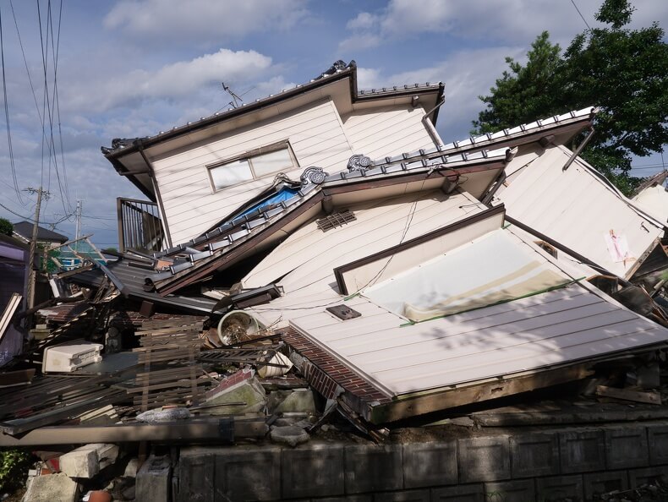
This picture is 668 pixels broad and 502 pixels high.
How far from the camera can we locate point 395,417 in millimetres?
4270

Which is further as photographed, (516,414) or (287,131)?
(287,131)

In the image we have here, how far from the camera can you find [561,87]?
68.0 feet

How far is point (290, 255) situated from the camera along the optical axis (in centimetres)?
975

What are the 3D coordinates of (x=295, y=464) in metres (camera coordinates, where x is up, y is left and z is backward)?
(-2.19, 0.39, -4.37)

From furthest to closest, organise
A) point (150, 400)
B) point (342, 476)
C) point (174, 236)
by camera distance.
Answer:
point (174, 236), point (150, 400), point (342, 476)

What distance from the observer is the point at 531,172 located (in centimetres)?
1184

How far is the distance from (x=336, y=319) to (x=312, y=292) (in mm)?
2295

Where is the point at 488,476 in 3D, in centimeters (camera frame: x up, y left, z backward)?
(-245, -168, -462)

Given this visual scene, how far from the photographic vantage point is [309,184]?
31.7 feet

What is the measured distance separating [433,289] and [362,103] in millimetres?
9309

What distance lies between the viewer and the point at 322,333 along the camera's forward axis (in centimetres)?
636

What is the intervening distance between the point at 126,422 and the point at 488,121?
24880 millimetres

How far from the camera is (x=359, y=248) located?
973cm

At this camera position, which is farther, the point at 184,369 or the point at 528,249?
the point at 528,249

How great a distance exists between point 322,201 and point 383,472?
632cm

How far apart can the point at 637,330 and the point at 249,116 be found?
10761 mm

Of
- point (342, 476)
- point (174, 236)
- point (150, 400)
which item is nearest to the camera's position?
point (342, 476)

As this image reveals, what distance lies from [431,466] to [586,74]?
21.0m

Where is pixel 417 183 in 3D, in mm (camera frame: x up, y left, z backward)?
(1564, -1937, -9906)

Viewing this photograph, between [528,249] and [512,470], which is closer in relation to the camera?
[512,470]

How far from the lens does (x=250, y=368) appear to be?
6.55m

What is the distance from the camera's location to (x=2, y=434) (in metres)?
4.70
